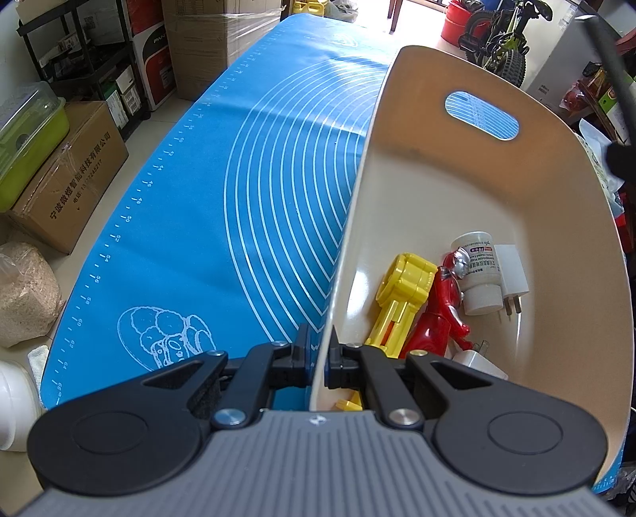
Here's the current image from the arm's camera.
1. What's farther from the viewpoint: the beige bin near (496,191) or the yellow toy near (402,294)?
The beige bin is deeper.
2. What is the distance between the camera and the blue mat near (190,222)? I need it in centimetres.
About 22.6 cm.
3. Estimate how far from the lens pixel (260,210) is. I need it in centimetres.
Estimated at 23.9 cm.
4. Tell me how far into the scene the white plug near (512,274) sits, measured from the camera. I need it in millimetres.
I'd say 218 mm.
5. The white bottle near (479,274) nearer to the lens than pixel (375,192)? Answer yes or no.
Yes.
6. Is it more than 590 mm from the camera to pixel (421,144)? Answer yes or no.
No.
